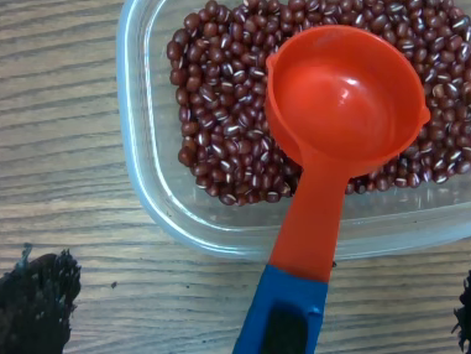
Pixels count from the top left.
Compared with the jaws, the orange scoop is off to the right.
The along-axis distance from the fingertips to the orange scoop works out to 90 mm.
